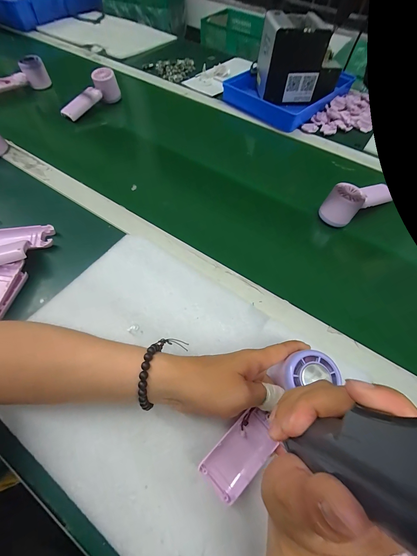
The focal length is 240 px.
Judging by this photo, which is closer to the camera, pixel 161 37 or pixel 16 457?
pixel 16 457

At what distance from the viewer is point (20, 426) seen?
26.5cm

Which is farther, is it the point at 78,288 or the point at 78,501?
the point at 78,288

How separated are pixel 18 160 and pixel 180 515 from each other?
2.157 feet

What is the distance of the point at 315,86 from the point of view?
2.032ft

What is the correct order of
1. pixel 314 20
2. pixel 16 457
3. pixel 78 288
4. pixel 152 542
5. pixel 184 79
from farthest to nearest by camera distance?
pixel 184 79 > pixel 314 20 > pixel 78 288 > pixel 16 457 > pixel 152 542

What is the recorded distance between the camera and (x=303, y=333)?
321mm

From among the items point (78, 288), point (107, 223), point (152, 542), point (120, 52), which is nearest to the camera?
point (152, 542)

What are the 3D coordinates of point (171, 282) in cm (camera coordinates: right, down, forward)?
(-5.5, 0.8, 36.1)

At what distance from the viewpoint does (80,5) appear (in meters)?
1.06

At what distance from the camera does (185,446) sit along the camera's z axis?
25.8 centimetres

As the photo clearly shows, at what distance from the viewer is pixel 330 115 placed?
0.61 metres

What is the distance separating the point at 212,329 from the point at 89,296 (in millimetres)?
179

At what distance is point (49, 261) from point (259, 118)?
23.12 inches

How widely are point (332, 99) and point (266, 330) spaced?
0.66m

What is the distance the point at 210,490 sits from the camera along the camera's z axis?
238 mm

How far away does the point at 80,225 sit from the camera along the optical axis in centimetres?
42.9

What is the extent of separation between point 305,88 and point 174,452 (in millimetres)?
801

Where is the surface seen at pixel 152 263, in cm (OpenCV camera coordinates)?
(-8.6, -2.2, 37.4)

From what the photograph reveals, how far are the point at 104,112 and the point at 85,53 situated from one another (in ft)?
1.30

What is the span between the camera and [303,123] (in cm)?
59.8

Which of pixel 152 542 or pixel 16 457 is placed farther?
pixel 16 457

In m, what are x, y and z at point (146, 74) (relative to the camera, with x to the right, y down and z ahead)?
(-0.183, -0.592, 0.724)
